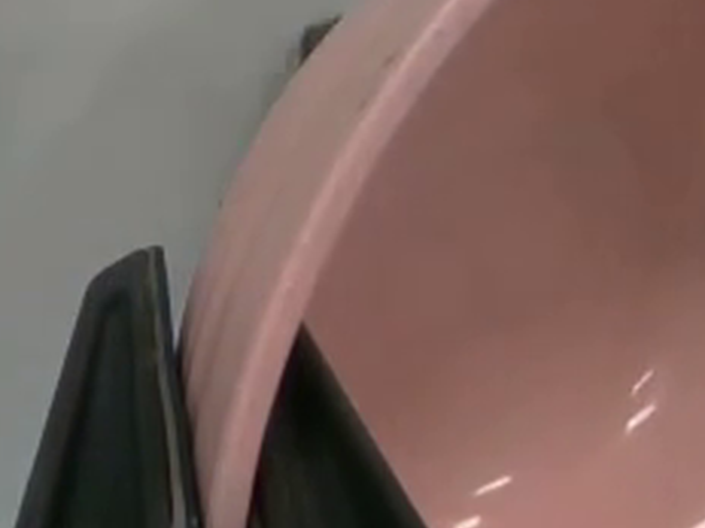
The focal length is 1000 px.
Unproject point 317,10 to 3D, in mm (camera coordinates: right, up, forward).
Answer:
(-9, 57, 235)

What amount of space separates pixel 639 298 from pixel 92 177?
0.110 metres

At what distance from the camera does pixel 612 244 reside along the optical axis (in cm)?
16.8

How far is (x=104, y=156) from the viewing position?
0.211 meters

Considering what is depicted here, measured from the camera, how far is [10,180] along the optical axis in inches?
7.71

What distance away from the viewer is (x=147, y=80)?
20.9cm

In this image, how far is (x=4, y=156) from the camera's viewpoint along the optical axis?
19.1 centimetres

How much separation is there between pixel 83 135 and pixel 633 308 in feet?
0.359

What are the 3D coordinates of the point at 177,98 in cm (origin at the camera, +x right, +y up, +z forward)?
(-3.9, 3.6, 21.8)

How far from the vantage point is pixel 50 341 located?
0.752 feet

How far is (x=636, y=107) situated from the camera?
0.515 ft

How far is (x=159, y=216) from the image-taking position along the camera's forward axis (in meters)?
0.234

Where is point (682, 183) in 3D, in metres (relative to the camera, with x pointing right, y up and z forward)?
(0.048, 0.012, 0.168)

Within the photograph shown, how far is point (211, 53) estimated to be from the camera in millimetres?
217
